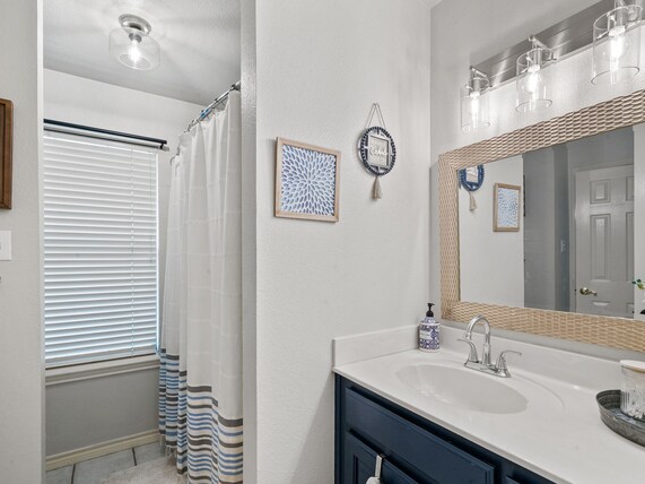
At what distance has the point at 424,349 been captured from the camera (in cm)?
157

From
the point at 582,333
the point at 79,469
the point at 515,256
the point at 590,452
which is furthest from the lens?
the point at 79,469

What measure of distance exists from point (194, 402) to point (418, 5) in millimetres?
2224

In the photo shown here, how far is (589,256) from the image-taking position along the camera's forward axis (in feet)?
3.83

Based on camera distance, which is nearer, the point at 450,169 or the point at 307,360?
the point at 307,360

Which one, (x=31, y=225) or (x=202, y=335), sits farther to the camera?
(x=202, y=335)

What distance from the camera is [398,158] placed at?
1591 mm

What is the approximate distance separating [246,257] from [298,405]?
59cm

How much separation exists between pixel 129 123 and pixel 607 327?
9.07 feet

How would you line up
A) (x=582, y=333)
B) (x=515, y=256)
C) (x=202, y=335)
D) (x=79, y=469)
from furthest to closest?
(x=79, y=469)
(x=202, y=335)
(x=515, y=256)
(x=582, y=333)

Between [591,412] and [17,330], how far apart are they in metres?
1.88

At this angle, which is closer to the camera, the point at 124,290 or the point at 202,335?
the point at 202,335

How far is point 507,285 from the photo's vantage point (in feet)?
4.64

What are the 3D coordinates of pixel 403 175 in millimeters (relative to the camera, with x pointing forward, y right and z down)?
(1605, 383, -311)

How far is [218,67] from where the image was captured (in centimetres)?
209

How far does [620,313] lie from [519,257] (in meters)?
0.38

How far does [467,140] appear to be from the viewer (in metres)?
1.55

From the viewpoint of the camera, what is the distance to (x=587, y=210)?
1166 millimetres

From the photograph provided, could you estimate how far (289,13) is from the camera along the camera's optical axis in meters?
1.27

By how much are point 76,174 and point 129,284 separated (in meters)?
0.76

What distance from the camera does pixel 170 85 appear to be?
7.51 ft

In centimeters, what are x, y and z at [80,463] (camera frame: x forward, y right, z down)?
(211, -148, 135)

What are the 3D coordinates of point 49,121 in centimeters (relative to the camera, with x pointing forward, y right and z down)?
(203, -160, -71)
